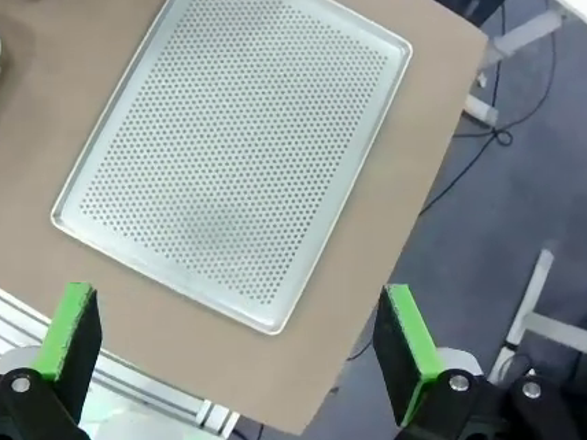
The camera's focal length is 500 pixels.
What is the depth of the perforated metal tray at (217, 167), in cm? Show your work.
True span ≈ 30.8 cm
Edge pixels: (122, 79), (349, 192)
Span in the image = √((349 − 122)² + (192 − 79)²) = 254 px
Distance from the camera = focal length × true span ÷ span in the image = 500 × 30.8 ÷ 254 = 60.6 cm
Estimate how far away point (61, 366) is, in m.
0.096
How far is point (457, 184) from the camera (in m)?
1.514
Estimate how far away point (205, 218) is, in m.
0.583
